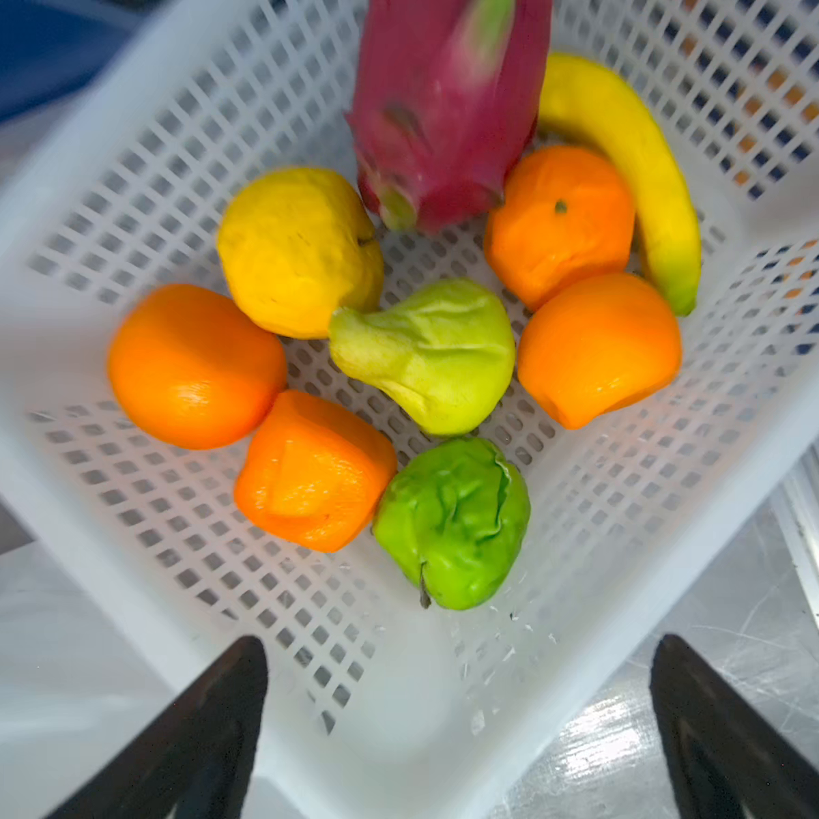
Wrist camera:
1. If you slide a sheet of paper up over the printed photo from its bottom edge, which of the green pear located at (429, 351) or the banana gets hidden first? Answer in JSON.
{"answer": "the green pear"}
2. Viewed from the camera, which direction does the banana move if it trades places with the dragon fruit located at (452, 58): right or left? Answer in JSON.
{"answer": "left"}
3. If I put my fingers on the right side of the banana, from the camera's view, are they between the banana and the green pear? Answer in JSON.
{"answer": "no"}
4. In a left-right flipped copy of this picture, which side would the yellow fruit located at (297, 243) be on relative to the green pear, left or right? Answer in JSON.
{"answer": "right"}
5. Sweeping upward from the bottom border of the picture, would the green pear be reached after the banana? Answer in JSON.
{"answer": "no"}
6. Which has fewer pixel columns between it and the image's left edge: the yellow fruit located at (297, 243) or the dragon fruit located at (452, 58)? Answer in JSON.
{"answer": "the yellow fruit"}
